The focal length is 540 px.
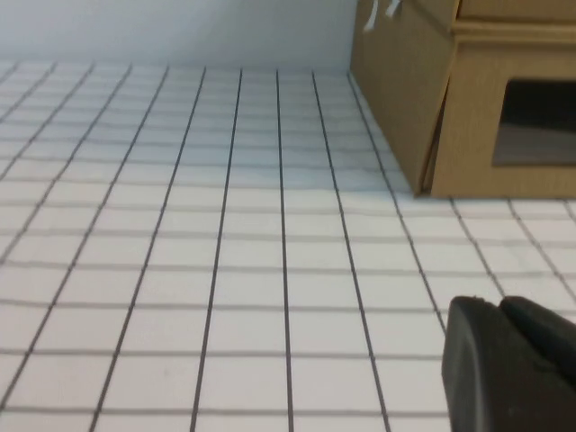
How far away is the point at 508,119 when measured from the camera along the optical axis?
0.430 meters

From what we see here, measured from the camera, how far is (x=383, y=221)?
1.419 feet

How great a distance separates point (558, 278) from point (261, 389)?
0.745ft

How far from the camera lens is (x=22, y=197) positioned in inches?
17.37

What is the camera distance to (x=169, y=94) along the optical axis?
0.646 metres

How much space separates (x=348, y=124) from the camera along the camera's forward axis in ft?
1.941

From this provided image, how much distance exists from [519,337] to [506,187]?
1.291 ft

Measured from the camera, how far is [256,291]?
35.6 centimetres

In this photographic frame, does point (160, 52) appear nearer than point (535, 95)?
No

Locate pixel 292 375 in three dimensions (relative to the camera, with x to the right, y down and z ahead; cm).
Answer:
(0.5, 8.3, 29.8)

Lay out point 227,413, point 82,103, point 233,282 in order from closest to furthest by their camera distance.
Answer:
point 227,413 < point 233,282 < point 82,103

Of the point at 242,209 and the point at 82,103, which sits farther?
the point at 82,103

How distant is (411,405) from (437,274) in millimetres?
118

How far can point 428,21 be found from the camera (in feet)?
1.431

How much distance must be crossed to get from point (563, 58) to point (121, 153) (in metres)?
0.378

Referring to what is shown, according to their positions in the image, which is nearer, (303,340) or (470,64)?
(303,340)

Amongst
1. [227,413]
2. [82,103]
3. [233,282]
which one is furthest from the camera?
[82,103]

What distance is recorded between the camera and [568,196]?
1.531 feet

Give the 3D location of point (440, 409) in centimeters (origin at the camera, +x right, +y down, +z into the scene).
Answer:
(8.2, 9.6, 28.4)

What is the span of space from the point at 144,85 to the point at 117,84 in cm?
3.2

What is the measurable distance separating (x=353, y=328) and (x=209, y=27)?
50.9cm

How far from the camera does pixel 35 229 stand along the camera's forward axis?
0.404 m

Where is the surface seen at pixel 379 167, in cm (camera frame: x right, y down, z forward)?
(9.1, -5.3, 51.1)
